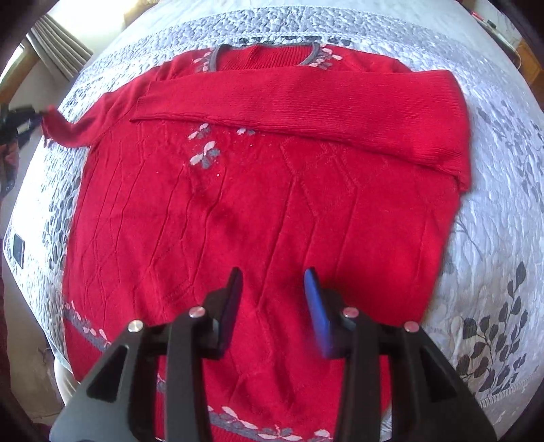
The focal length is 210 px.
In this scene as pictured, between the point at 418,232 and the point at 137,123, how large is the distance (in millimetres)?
342

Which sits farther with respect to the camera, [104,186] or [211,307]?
[104,186]

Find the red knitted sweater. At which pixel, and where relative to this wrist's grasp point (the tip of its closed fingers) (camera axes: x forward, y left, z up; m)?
[272, 204], offset (0.030, 0.002, 0.051)

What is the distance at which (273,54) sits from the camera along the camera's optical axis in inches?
8.64

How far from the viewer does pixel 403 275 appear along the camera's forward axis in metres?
0.125

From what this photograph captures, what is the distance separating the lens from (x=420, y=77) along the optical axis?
0.479ft

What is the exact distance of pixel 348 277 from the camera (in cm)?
13.4

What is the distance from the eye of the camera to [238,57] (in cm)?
23.1

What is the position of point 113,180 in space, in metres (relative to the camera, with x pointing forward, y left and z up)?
(0.197, 0.195, 0.053)

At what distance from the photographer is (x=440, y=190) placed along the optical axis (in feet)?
0.435

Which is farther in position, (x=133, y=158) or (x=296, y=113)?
(x=133, y=158)

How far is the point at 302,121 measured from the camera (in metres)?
0.171

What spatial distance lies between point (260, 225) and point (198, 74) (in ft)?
0.804

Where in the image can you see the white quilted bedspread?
(503,238)

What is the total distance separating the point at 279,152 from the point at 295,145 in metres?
0.015

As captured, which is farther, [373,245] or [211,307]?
[373,245]

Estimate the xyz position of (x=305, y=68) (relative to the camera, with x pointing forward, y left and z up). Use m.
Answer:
(0.189, -0.037, 0.178)

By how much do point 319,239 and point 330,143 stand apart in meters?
0.084

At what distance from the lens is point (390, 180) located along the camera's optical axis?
0.145 m
